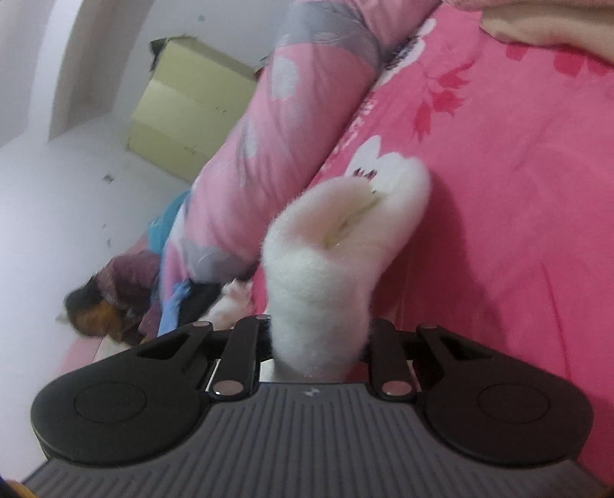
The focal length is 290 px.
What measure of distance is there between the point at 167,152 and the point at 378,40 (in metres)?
2.092

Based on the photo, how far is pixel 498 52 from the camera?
23.0cm

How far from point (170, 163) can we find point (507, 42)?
245.6cm

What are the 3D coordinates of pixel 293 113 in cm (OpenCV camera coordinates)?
(-3.7, -24.6, 52.5)

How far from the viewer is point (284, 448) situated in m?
0.040

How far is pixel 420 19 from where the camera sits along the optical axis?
0.468 metres

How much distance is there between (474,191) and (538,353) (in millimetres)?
141

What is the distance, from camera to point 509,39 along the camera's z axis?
20.3 cm

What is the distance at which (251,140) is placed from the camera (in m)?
0.570

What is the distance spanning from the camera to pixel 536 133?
0.159 meters

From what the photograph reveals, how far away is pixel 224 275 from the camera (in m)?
0.656

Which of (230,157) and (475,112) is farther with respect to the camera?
(230,157)

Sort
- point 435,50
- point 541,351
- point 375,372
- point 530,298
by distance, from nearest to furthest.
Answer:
1. point 375,372
2. point 541,351
3. point 530,298
4. point 435,50

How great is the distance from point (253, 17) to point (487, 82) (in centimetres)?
231.5

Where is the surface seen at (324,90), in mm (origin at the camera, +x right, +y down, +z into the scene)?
(24, -291, 513)

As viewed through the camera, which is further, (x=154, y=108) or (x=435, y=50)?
(x=154, y=108)

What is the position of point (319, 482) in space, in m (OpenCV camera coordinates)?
(0.001, 0.038, 0.032)

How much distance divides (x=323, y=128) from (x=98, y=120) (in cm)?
273.7

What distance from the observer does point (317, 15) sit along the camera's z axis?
476 millimetres

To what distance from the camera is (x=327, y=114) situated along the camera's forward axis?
536 millimetres

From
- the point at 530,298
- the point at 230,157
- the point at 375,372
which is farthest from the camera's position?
the point at 230,157

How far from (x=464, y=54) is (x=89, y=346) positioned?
171.3 centimetres

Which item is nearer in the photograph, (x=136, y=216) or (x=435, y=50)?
(x=435, y=50)
